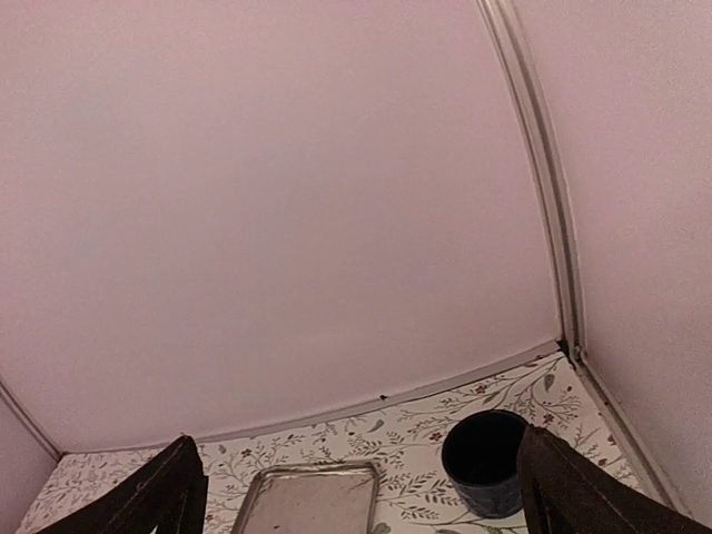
In this wrist-cam shot, is the dark blue mug at 481,447 on the left or the right side of the fingers? right
How far to go forward till I'm level with the dark blue mug at 481,447 in m? Leave out the unit. 0.172
